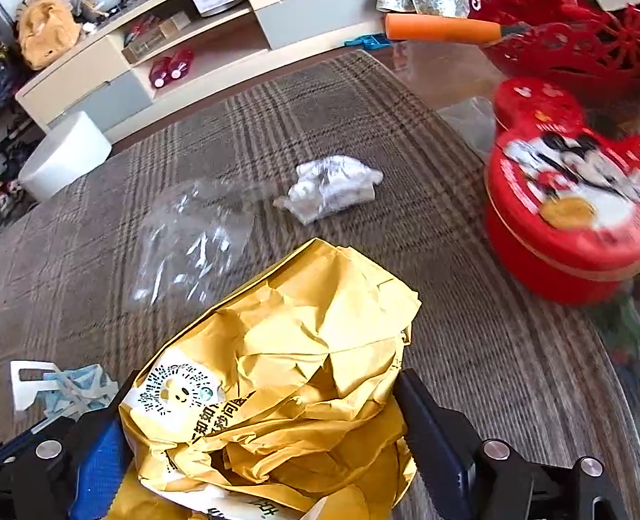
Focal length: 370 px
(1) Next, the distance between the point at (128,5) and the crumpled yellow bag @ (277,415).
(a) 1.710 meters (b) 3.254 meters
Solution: a
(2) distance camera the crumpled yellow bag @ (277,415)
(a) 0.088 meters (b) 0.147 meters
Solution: a
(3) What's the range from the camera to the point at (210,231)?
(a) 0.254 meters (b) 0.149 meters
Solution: a
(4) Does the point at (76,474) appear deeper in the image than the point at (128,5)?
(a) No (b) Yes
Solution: a
